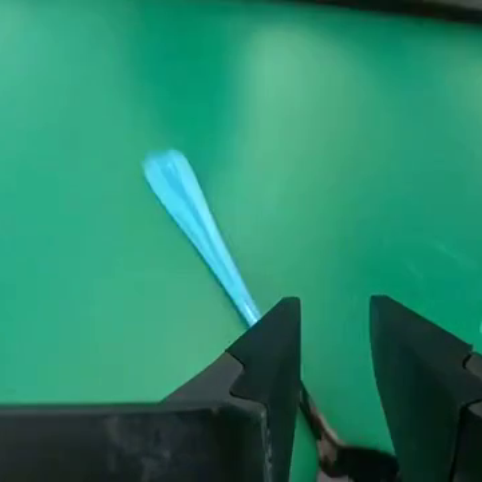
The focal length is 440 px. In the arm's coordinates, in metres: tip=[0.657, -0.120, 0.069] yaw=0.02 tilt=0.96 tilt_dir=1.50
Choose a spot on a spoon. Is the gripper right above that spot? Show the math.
Spoon: pixel (362, 457)
Going straight down, the gripper lands at: (310, 384)
Gap right in the image ≈ 0.017 m
Gap up in the image ≈ -0.023 m
Image right, in the arm's axes = (cos(yaw), sin(yaw)) = (cos(0.02), sin(0.02)) = (1.000, 0.020)
Image up, in the arm's axes = (-sin(yaw), cos(yaw)) = (-0.020, 1.000)
Move = gap right × image right + gap up × image up = 0.017 × (1.000, 0.020) + (-0.023) × (-0.020, 1.000) = (0.017, -0.023) m
Goal = tip + move = (0.657, -0.120) + (0.017, -0.023) = (0.674, -0.143) m
Length of the move = √(0.017² + (-0.023)²) = 0.029 m
Lined up (within 0.02 m)? 0.029 ≥ 0.02, so no
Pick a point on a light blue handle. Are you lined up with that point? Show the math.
Light blue handle: pixel (170, 176)
Going straight down, the gripper lands at: (310, 384)
Gap right in the image ≈ -0.061 m
Gap up in the image ≈ 0.090 m
Image right, in the arm's axes = (cos(yaw), sin(yaw)) = (cos(0.02), sin(0.02)) = (1.000, 0.020)
Image up, in the arm's axes = (-sin(yaw), cos(yaw)) = (-0.020, 1.000)
Move = gap right × image right + gap up × image up = -0.061 × (1.000, 0.020) + 0.090 × (-0.020, 1.000) = (-0.063, 0.089) m
Goal = tip + move = (0.657, -0.120) + (-0.063, 0.089) = (0.594, -0.031) m
Length of the move = √((-0.063)² + 0.089²) = 0.109 m
Lined up (within 0.02 m)? 0.109 ≥ 0.02, so no
